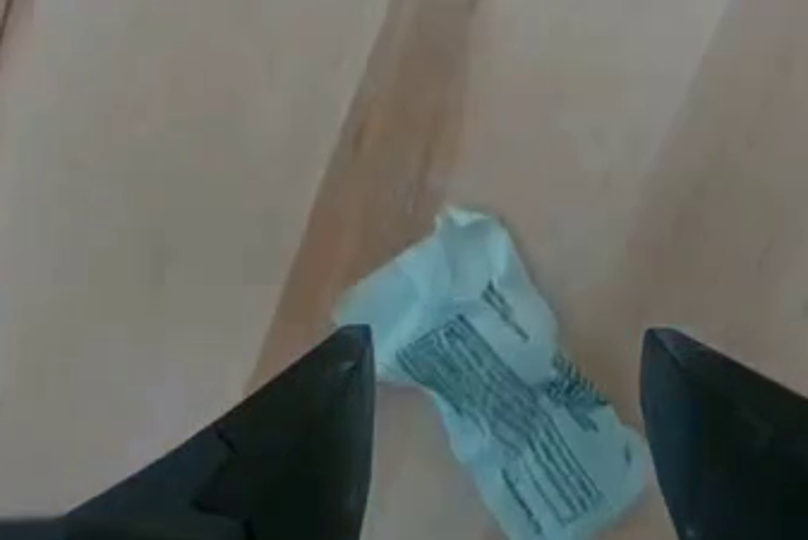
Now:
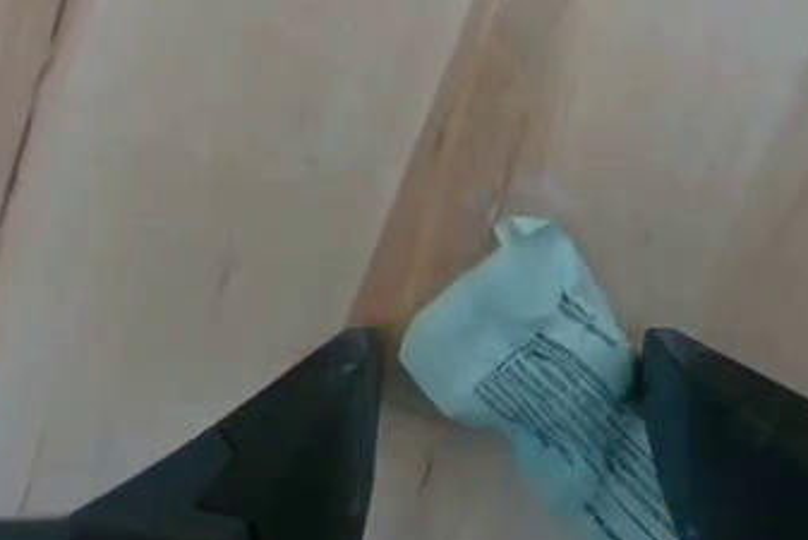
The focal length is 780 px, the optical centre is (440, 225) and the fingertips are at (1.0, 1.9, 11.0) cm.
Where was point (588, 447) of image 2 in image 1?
[498, 419]
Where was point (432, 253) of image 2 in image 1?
[357, 239]
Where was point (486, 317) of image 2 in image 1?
[412, 298]
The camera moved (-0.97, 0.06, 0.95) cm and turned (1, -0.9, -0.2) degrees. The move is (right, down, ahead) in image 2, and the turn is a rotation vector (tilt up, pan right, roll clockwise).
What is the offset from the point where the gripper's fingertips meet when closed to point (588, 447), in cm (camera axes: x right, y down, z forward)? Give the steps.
In image 1: (498, 419)
Lens distortion: small
Without the rotation = (498, 419) rotated by (-1, 0.9, 0.2) degrees = (510, 434)
Disparity in x = 510 - 588 = -78 px
Pixels from centre = 510 - 440 = 70 px
Depth = (focal length × move right - pixels from centre × move ahead) / disparity = (780 × (-0.97) - 70 × 0.95) / (-78) = (-756.6 - 66.5) / (-78) = -823.1 / (-78) = 10.6 cm
Right of the camera = (x - centre x) × depth / focal length = (588 - 440) × 10.6 / 780 = 2.0 cm
Down from the camera = (y - centre y) × depth / focal length = (447 - 225) × 10.6 / 780 = 3.0 cm
Offset = (right, down, depth) - fingertips = (2.0, 3.0, 10.6) - (1.0, 1.9, 11.0) = (1.0, 1.1, -0.4) cm
Is that point where the fingertips would close? yes
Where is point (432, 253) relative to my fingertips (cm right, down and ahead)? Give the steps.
In image 1: (357, 239)
Lens distortion: small
Without the rotation = (357, 239) rotated by (-1, 0.9, 0.2) degrees = (369, 252)
Disparity in x = 369 - 432 = -63 px
Pixels from centre = 369 - 440 = -71 px
Depth = (focal length × move right - pixels from centre × move ahead) / disparity = (780 × (-0.97) - (-71) × 0.95) / (-63) = (-756.6 - (-67.45)) / (-63) = -689.15 / (-63) = 10.9 cm
Right of the camera = (x - centre x) × depth / focal length = (432 - 440) × 10.9 / 780 = -0.1 cm
Down from the camera = (y - centre y) × depth / focal length = (253 - 225) × 10.9 / 780 = 0.4 cm
Offset = (right, down, depth) - fingertips = (-0.1, 0.4, 10.9) - (1.0, 1.9, 11.0) = (-1.1, -1.5, -0.1) cm
Is that point where the fingertips would close? maybe
